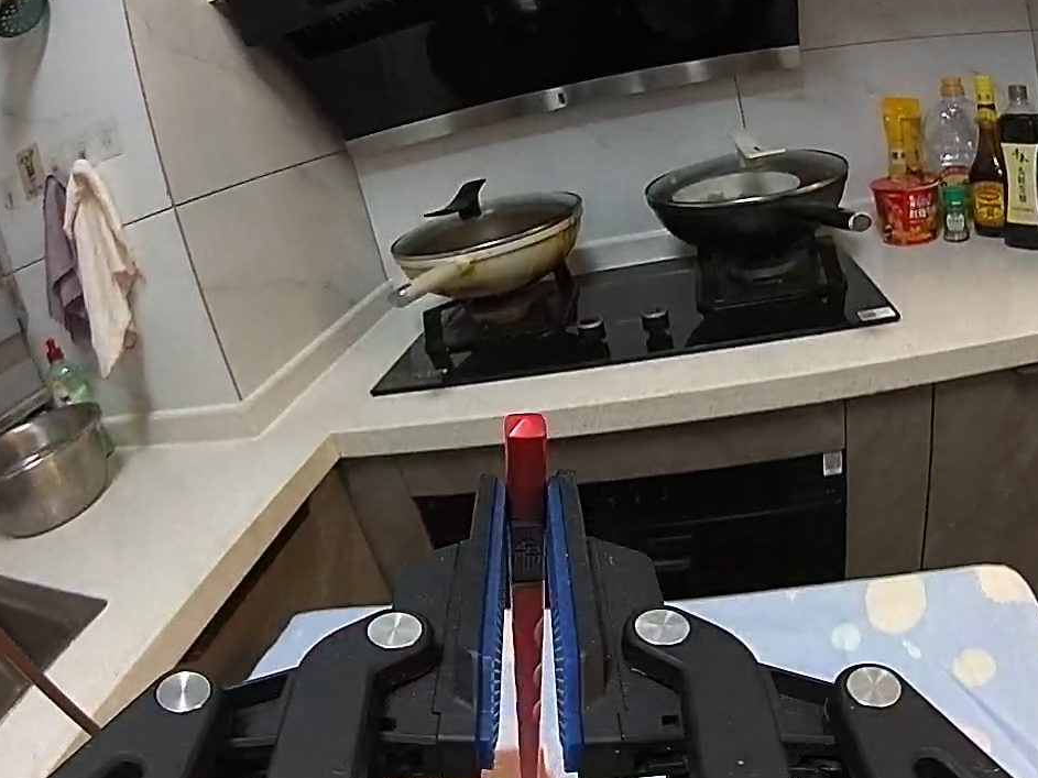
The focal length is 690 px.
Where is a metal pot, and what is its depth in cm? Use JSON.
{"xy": [471, 251], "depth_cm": 99.3}
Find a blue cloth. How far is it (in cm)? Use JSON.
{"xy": [967, 638], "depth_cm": 40.1}
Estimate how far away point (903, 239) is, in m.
1.049
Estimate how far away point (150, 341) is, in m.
0.935
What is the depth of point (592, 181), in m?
1.305
